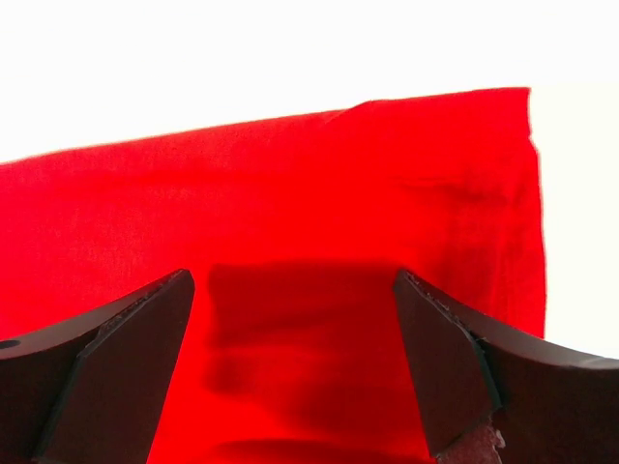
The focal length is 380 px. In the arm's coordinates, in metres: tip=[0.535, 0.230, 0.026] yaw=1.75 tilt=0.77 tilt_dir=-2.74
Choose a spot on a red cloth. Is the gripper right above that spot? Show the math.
Red cloth: at (290, 222)
Going straight down, the gripper lands at: (293, 279)
Error right in the picture ≈ -0.001 m
Error up in the picture ≈ 0.023 m
Picture right, in the arm's axes = (cos(yaw), sin(yaw)) = (cos(1.75), sin(1.75)) = (-0.178, 0.984)
Picture up, in the arm's axes = (-sin(yaw), cos(yaw)) = (-0.984, -0.178)
Move = error right × picture right + error up × picture up = -0.001 × (-0.178, 0.984) + 0.023 × (-0.984, -0.178) = (-0.022, -0.005) m
Target = tip + move = (0.535, 0.230) + (-0.022, -0.005) = (0.513, 0.225) m
Distance to move = √((-0.022)² + (-0.005)²) = 0.023 m
Lined up (within 0.02 m)? 0.023 ≥ 0.02, so no
